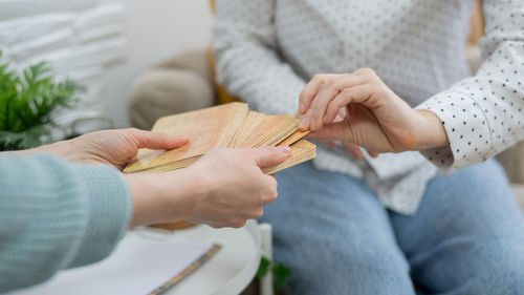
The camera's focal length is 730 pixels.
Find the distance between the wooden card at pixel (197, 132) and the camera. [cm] 67.4 centimeters
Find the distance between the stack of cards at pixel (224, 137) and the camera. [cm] 64.7 centimeters
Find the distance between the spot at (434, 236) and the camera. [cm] 78.7 centimeters
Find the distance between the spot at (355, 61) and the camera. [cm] 80.2 centimeters
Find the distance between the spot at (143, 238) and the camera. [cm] 74.7 centimeters
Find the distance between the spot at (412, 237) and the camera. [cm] 81.2 centimeters
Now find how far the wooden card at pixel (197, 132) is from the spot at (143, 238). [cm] 14.3 centimeters
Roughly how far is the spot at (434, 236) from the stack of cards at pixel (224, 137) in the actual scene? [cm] 28.0 centimeters
